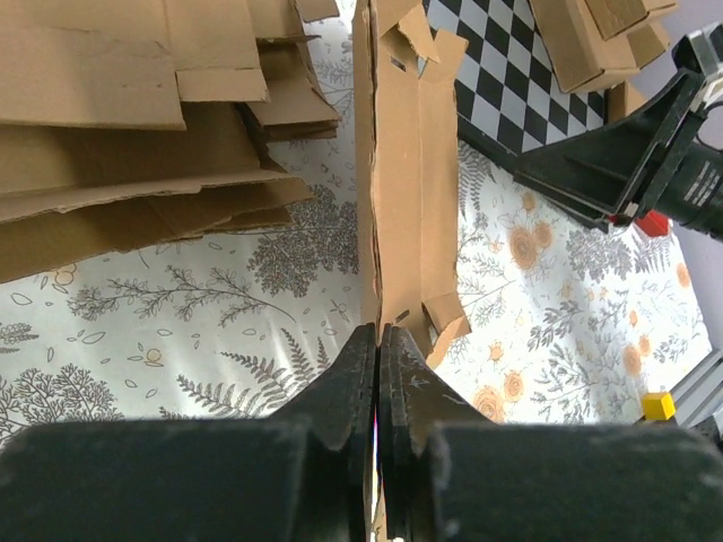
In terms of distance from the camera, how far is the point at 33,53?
0.732 feet

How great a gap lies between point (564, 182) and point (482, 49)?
220 millimetres

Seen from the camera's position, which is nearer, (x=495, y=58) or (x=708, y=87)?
(x=708, y=87)

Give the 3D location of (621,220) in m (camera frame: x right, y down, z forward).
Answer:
(0.196, -0.038, 0.352)

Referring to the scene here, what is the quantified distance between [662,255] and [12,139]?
0.726 metres

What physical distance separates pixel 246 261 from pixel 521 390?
0.282 meters

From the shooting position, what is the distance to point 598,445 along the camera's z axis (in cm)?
3.1

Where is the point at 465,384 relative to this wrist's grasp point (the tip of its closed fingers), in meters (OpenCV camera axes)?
(0.083, 0.077, 0.263)

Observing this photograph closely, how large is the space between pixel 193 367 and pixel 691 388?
65.7cm

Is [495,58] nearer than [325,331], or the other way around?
[325,331]

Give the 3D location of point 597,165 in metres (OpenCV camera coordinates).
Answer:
(0.164, -0.074, 0.327)

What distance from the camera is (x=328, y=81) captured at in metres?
0.397

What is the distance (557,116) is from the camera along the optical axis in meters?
0.538

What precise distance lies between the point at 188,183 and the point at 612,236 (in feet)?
1.777

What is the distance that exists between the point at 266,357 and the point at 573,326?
34.8 centimetres

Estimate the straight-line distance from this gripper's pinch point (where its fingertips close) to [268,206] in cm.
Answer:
15.3

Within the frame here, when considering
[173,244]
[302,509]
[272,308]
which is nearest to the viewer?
[302,509]

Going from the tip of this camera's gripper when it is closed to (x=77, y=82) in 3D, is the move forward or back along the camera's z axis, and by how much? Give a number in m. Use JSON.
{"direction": "forward", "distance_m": 0.078}

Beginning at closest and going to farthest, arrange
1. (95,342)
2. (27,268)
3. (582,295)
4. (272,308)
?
1. (27,268)
2. (95,342)
3. (272,308)
4. (582,295)

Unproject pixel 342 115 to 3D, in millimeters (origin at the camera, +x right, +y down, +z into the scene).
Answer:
(-14, -126, 397)

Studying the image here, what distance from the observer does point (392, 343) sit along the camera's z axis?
12.0 cm

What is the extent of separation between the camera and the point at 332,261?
0.364 metres

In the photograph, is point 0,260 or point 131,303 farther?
point 131,303

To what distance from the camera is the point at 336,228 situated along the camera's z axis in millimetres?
371

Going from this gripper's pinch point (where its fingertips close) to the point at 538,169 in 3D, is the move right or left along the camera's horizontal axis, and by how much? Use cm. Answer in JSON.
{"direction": "right", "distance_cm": 12.0}

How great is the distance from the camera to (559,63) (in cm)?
54.6

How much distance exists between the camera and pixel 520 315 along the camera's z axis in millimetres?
467
